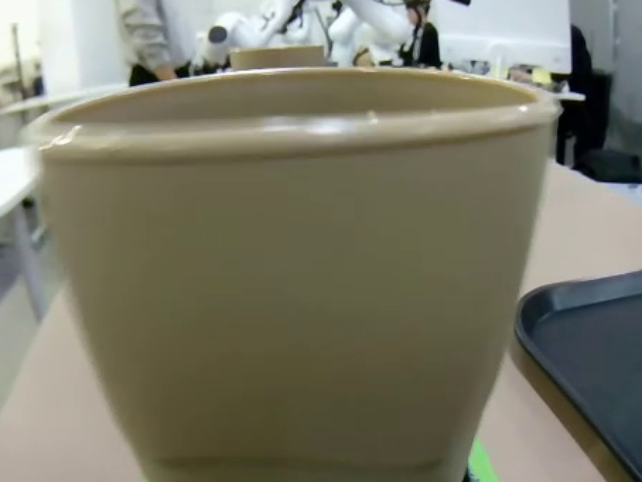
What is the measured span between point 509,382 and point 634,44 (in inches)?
145.48

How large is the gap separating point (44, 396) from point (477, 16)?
86.07 inches

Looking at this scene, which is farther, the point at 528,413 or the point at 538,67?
the point at 538,67

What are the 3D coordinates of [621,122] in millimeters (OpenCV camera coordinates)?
(2185, -891, 3253)

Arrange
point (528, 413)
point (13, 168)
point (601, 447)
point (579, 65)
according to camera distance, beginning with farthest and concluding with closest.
point (579, 65) → point (13, 168) → point (528, 413) → point (601, 447)

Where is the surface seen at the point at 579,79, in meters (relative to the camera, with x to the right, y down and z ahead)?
(1.344, -0.852, 2.373)

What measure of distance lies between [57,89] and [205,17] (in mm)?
1909

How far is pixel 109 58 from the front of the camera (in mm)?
3513

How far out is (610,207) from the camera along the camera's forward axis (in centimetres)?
50.3

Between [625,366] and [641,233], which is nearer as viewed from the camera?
[625,366]

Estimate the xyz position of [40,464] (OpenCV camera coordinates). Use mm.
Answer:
(-130, 103, 199)

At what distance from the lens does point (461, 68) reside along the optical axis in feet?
6.90

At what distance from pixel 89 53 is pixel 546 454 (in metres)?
3.66

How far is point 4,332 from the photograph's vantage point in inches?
75.89

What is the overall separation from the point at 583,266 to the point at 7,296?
2569mm

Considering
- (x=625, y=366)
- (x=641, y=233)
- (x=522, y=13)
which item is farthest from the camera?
(x=522, y=13)

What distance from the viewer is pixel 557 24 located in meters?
1.80

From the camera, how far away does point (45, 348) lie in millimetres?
290

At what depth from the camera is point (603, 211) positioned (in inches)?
19.40

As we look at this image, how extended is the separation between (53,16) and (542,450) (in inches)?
141.25

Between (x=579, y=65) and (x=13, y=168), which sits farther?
(x=579, y=65)

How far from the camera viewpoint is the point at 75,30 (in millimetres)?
2920

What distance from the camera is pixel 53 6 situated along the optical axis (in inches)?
111.20
